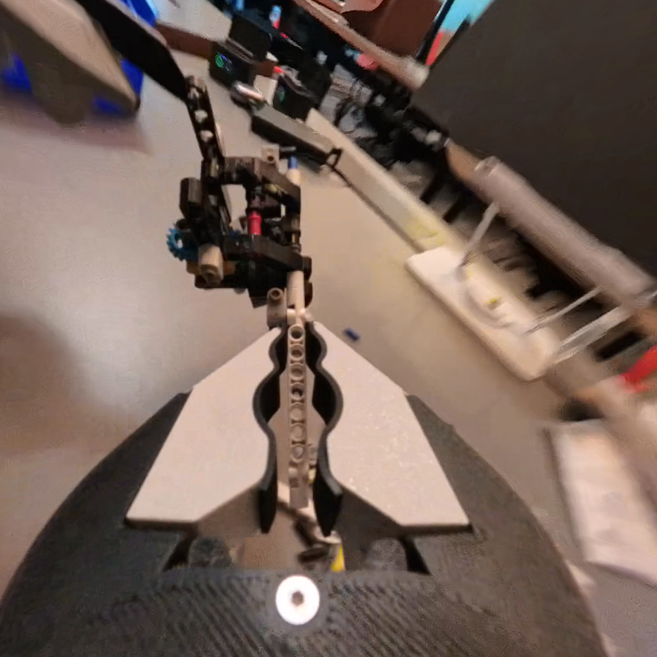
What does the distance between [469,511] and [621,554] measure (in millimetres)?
369

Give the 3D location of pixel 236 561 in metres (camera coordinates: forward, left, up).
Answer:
(0.166, 0.047, -0.120)

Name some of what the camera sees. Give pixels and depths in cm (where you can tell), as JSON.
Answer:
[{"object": "black toy-brick gear assembly", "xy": [243, 229]}, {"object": "grey perforated beam", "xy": [296, 396], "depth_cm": 12.5}]

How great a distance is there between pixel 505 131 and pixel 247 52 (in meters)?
0.481

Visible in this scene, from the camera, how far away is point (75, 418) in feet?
0.570

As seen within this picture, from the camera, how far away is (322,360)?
109mm

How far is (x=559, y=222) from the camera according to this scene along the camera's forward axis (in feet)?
1.227

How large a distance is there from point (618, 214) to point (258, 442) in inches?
16.86

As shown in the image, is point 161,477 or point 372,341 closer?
point 161,477

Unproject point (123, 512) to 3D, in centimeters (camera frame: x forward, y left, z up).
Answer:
(5.9, 3.8, -3.4)

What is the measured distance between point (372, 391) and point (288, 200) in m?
0.099

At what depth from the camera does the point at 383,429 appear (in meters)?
0.083

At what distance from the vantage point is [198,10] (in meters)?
0.805

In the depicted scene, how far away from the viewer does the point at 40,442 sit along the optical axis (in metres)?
0.158

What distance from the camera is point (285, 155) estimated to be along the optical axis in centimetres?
38.6

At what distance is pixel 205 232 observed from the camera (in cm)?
12.7

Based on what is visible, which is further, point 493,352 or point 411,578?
point 493,352
